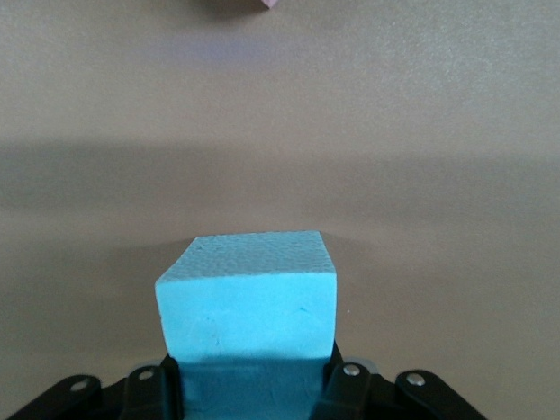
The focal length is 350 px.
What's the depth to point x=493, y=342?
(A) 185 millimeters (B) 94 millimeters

(A) 185 millimeters

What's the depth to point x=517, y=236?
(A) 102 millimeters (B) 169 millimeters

(B) 169 millimeters

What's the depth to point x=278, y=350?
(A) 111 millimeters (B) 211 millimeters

(A) 111 millimeters

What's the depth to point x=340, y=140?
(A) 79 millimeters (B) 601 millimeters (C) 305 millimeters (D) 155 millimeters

(D) 155 millimeters

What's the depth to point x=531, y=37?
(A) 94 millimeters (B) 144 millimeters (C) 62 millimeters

(B) 144 millimeters

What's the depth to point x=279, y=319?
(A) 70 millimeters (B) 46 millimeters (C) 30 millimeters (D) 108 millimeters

(D) 108 millimeters

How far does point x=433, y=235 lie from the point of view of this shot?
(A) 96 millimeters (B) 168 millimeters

(B) 168 millimeters

